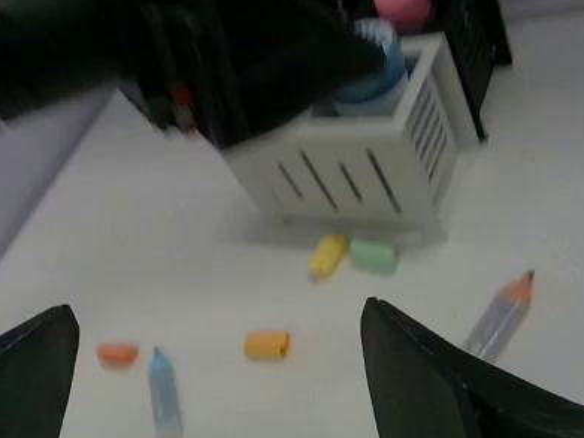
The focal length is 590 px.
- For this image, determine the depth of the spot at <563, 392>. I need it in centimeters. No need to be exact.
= 40
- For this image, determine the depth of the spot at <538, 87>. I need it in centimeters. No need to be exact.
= 58
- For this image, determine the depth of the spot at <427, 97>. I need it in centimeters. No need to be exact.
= 47
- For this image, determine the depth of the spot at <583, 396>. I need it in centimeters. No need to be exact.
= 39
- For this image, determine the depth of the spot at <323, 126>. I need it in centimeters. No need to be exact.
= 47
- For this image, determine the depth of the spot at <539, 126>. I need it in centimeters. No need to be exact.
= 55
